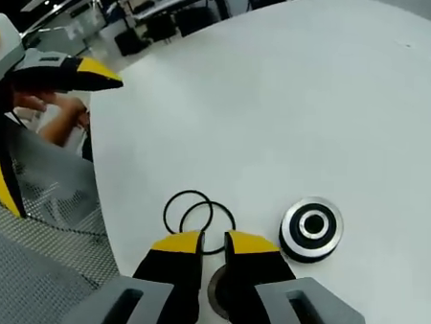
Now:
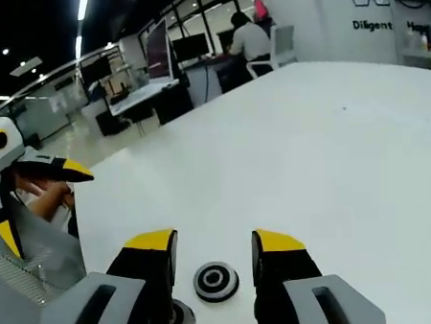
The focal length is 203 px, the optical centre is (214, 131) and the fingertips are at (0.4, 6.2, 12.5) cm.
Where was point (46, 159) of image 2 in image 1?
[54, 61]
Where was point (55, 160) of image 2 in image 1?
[66, 61]
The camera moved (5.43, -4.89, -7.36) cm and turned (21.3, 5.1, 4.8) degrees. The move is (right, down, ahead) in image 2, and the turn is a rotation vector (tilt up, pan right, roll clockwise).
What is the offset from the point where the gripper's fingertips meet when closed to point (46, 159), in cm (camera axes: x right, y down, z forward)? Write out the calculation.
Match in image 1: (54, 61)
Lens distortion: too large to triangulate
Depth by eye: about 20.9 cm
Right of the camera: about -23.4 cm
Down from the camera: about 4.0 cm
From the fingertips = (right, down, depth) - fingertips = (-23.4, 4.0, 20.9) - (0.4, 6.2, 12.5) = (-23.8, -2.2, 8.4) cm
Between the fingers? no
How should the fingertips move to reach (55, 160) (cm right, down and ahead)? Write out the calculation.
Match in image 1: (66, 61)
Lens distortion: too large to triangulate
Depth by eye: about 21.5 cm
Right of the camera: about -22.1 cm
Down from the camera: about 4.1 cm
From the fingertips = (right, down, depth) - fingertips = (-22.1, 4.1, 21.5) - (0.4, 6.2, 12.5) = (-22.5, -2.1, 9.0) cm
Between the fingers? no
